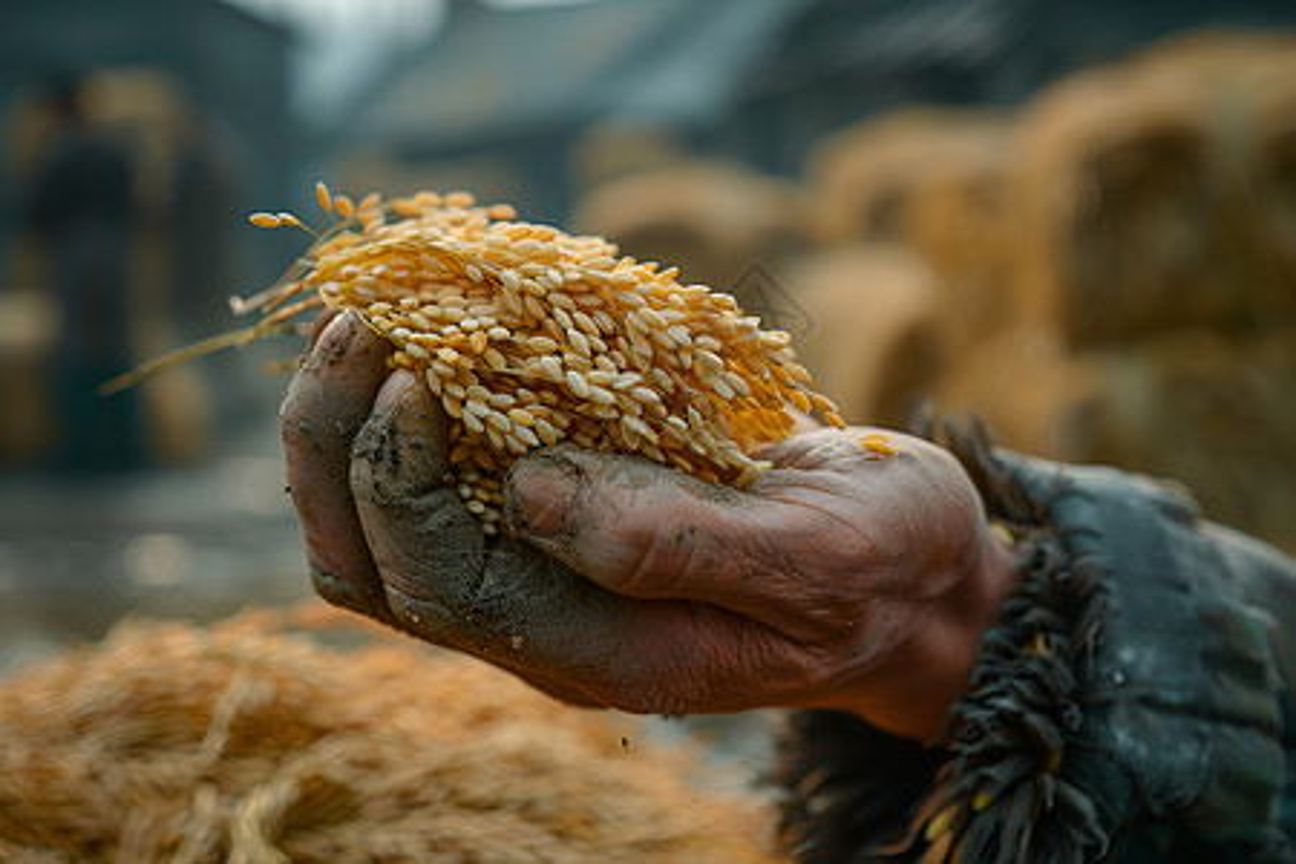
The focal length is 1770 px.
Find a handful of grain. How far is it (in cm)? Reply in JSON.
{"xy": [548, 341], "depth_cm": 30.9}
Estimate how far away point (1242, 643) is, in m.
0.373
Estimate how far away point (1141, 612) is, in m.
0.371
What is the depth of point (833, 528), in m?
0.318
